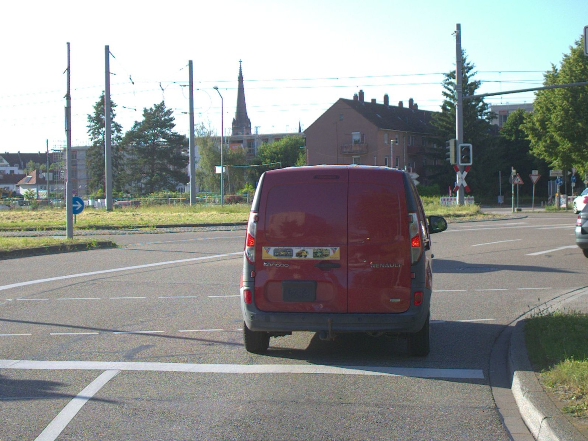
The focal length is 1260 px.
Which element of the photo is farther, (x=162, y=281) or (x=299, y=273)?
(x=162, y=281)

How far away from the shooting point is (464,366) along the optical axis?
11.1 m

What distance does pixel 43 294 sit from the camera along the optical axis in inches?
693

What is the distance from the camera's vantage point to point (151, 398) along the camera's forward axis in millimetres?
9198

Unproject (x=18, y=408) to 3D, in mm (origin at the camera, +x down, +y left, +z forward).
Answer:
(1297, 1914, 8723)

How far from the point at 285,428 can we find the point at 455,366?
3.52 m

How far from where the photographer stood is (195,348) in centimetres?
1204

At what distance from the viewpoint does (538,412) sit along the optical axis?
27.5ft

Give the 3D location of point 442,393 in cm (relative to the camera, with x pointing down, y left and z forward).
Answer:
(134, -115, 982)

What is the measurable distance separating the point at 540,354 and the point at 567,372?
4.35 ft

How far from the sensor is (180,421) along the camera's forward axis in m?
8.38

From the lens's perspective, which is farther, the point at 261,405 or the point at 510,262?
the point at 510,262

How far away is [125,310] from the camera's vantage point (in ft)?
51.6

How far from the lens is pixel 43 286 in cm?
1901

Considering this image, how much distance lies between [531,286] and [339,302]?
952cm

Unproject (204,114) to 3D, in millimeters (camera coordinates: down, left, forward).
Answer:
(-6033, 5073, 71668)

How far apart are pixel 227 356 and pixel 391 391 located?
2351 mm

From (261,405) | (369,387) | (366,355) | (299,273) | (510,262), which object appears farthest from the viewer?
(510,262)

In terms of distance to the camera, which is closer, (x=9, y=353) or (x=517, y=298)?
(x=9, y=353)

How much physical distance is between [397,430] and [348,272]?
9.07 feet

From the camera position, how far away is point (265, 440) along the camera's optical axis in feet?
25.6

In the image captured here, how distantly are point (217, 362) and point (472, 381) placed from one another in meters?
2.31

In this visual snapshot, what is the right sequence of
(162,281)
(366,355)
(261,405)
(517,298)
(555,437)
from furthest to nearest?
(162,281) → (517,298) → (366,355) → (261,405) → (555,437)
